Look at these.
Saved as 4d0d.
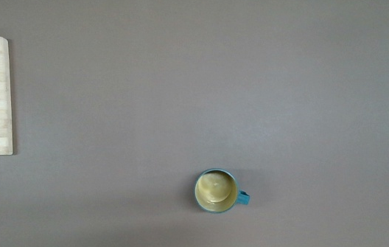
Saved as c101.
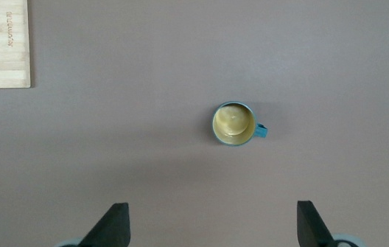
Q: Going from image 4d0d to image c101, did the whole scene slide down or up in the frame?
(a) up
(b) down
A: (a) up
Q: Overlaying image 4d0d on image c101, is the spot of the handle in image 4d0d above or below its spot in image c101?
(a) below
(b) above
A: (a) below
